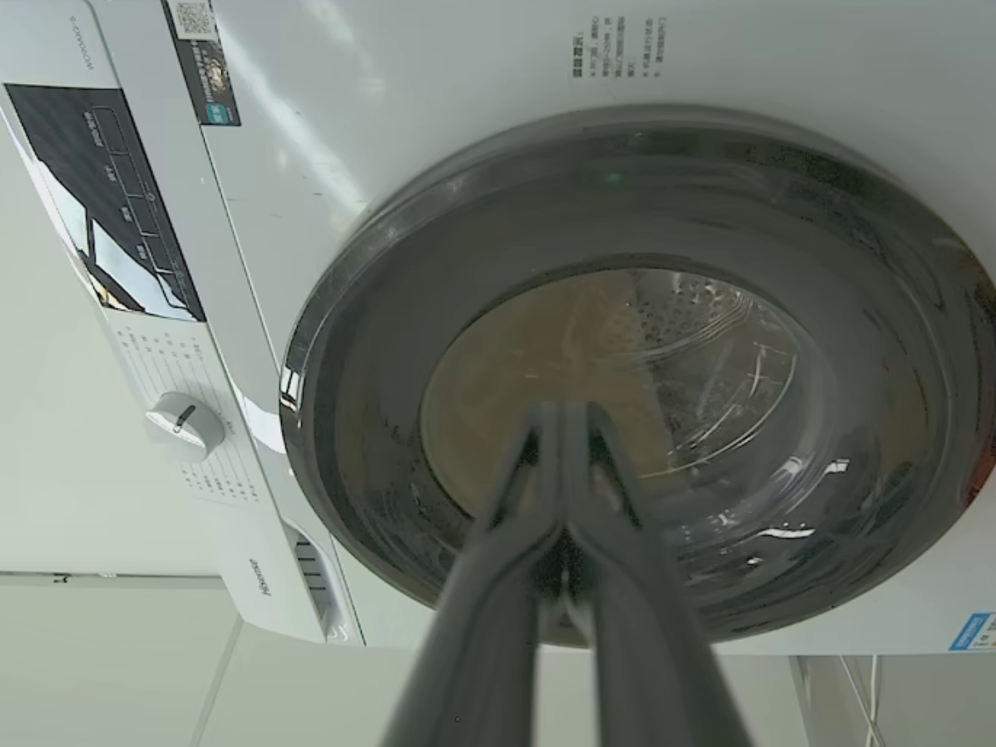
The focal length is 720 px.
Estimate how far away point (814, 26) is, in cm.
35.0
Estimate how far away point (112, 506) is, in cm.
159.2
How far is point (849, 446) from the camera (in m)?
0.505
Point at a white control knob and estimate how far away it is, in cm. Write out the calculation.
Position in the image: (182, 423)
Endpoints: (158, 400), (210, 452)
Apparent span = √((210 − 158)² + (452 − 400)²) = 74 px
Actual span ≈ 5.3 cm
Depth = focal length × actual span / apparent span = 720 × 5.3 / 74 = 51.6 cm
